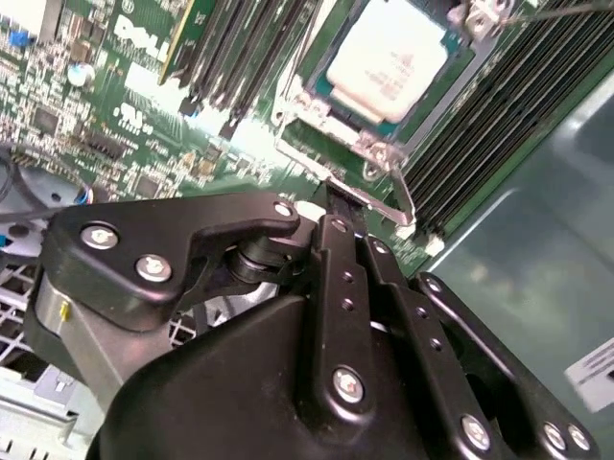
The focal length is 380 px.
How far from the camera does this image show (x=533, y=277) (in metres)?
0.162

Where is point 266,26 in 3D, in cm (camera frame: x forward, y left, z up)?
(16.7, 1.7, 8.9)

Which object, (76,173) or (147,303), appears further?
(76,173)

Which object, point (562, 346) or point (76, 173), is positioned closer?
point (562, 346)

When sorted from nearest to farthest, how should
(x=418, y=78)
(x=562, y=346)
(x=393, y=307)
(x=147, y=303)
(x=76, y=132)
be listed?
1. (x=147, y=303)
2. (x=393, y=307)
3. (x=562, y=346)
4. (x=418, y=78)
5. (x=76, y=132)

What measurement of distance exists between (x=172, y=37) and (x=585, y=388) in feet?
0.699

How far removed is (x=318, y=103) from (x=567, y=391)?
0.152m

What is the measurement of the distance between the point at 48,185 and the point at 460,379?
24.6 cm

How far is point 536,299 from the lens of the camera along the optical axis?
15.6cm

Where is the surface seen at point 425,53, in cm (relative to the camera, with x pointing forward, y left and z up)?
(16.7, -5.3, 7.7)

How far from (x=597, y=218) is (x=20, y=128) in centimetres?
27.3

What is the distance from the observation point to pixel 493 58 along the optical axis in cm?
17.3

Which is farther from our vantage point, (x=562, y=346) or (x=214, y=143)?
(x=214, y=143)

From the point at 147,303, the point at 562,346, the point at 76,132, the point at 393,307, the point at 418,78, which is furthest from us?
the point at 76,132

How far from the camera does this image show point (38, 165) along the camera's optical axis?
0.208 m

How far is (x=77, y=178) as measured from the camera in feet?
0.689

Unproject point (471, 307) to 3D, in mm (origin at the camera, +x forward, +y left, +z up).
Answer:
(186, -82, -39)

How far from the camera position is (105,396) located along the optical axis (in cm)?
6.5

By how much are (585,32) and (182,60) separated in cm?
17.6

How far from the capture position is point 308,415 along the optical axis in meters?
0.060

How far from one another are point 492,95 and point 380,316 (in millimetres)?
138

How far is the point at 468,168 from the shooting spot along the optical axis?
0.199 m

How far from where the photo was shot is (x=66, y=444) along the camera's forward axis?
0.660 feet
